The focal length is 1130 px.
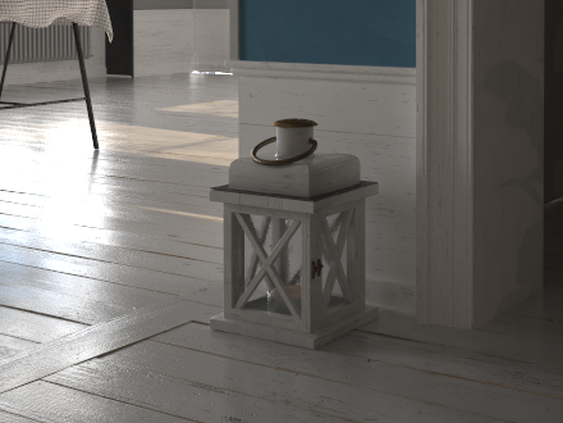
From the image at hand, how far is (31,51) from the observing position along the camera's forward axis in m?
9.35

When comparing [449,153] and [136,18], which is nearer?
[449,153]

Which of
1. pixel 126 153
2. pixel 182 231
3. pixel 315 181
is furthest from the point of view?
pixel 126 153

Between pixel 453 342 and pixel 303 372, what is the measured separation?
380mm

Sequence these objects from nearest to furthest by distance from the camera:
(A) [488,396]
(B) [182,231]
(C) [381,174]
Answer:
1. (A) [488,396]
2. (C) [381,174]
3. (B) [182,231]

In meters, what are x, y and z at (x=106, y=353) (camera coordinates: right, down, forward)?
(-0.37, 0.30, 2.53)

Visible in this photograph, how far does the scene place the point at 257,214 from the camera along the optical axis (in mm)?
2587

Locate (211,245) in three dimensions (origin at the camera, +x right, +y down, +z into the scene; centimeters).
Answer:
(-21, 10, 353)

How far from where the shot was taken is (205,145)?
5708 millimetres

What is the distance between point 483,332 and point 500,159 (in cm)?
41

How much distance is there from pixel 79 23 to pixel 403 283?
3.16 metres

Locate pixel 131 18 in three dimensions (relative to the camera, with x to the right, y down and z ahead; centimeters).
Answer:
(-134, -170, 996)

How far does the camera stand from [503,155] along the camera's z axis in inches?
107

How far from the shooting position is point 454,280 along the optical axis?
2.66 m

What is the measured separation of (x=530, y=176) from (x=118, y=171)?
8.06ft

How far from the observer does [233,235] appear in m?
2.65

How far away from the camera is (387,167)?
108 inches

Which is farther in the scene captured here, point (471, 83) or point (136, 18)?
point (136, 18)

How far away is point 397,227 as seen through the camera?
109 inches

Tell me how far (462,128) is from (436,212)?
0.21m

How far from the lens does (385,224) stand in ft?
9.13

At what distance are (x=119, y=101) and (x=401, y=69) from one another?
17.9 feet

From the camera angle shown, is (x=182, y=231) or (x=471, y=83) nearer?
(x=471, y=83)
